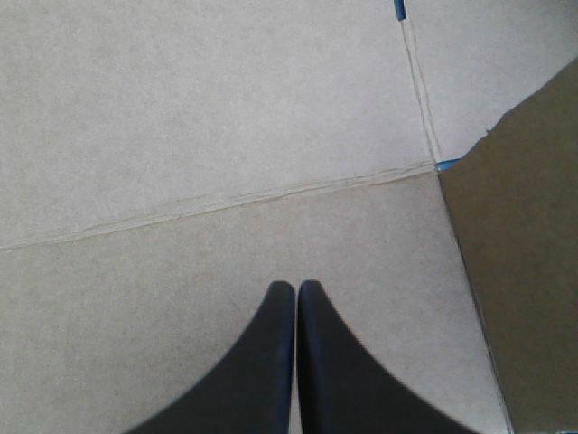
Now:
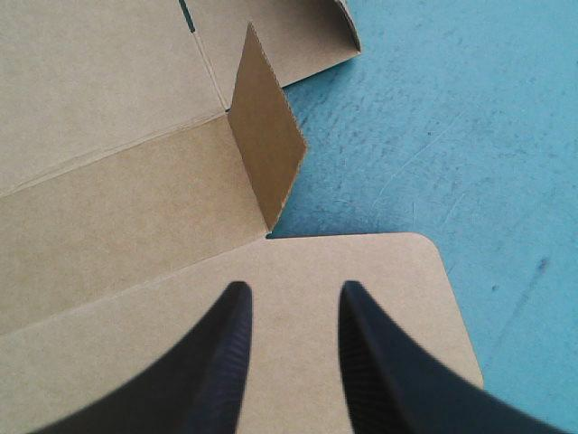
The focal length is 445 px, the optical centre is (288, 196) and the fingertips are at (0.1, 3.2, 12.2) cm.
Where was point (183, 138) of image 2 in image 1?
[353, 199]
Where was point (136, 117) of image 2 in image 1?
[281, 153]
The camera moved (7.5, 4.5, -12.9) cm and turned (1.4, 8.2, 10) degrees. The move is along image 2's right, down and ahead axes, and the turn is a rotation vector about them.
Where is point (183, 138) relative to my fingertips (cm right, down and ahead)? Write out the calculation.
Match in image 1: (353, 199)
Lens distortion: small
Without the rotation = (353, 199) rotated by (-1.4, -8.2, -10) degrees = (290, 204)
Disparity in x = 290 - 183 = 107 px
Pixels from centre = 290 - 288 = 2 px
Depth = (focal length * move right - pixels from centre * move ahead) / disparity = (445 * 7.5 - 2 * (-12.9)) / 107 = (3337.5 - (-25.8)) / 107 = 3363.3 / 107 = 31.4 cm
Right of the camera = (x - centre x) * depth / focal length = (183 - 288) * 31.4 / 445 = -7.4 cm
Down from the camera = (y - centre y) * depth / focal length = (138 - 196) * 31.4 / 445 = -4.1 cm
From the fingertips = (right, down, depth) - fingertips = (-7.4, -4.1, 31.4) - (0.1, 3.2, 12.2) = (-7.5, -7.3, 19.2) cm
Would closing now pinch that exact spot? no
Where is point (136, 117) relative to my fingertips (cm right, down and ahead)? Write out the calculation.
Match in image 1: (281, 153)
Lens distortion: small
Without the rotation = (281, 153) rotated by (-1.4, -8.2, -10) degrees = (211, 171)
Disparity in x = 211 - 136 = 75 px
Pixels from centre = 211 - 288 = -77 px
Depth = (focal length * move right - pixels from centre * move ahead) / disparity = (445 * 7.5 - (-77) * (-12.9)) / 75 = (3337.5 - 993.3) / 75 = 2344.2 / 75 = 31.3 cm
Right of the camera = (x - centre x) * depth / focal length = (136 - 288) * 31.3 / 445 = -10.7 cm
Down from the camera = (y - centre y) * depth / focal length = (117 - 196) * 31.3 / 445 = -5.6 cm
From the fingertips = (right, down, depth) - fingertips = (-10.7, -5.6, 31.3) - (0.1, 3.2, 12.2) = (-10.8, -8.8, 19.1) cm
Would closing now pinch that exact spot? no
